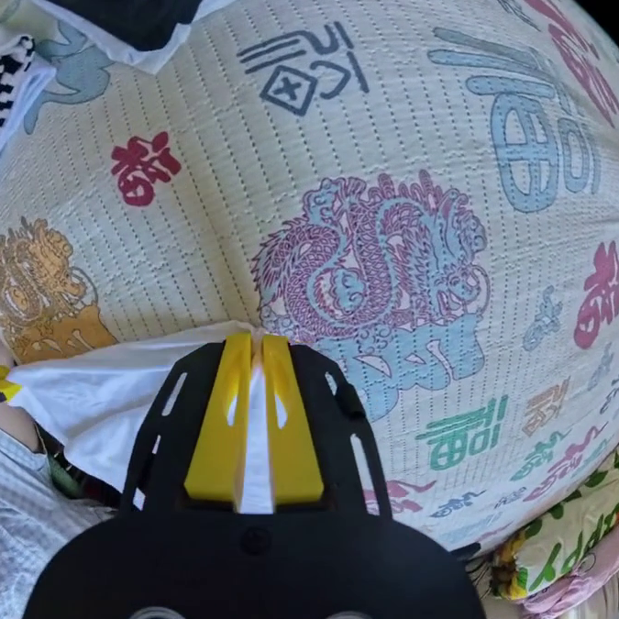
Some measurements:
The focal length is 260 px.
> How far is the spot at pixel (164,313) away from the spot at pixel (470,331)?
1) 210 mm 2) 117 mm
1) 210 mm
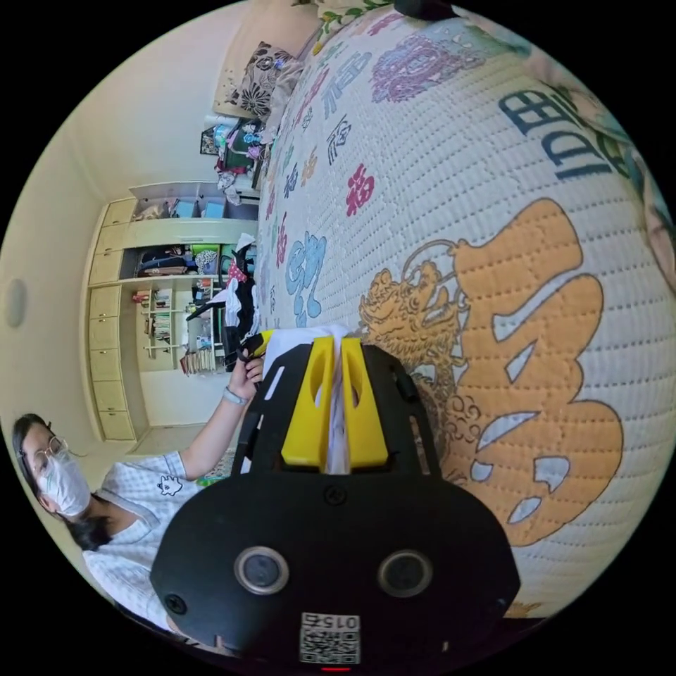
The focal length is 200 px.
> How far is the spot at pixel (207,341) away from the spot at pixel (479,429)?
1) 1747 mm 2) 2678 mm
2) 2678 mm
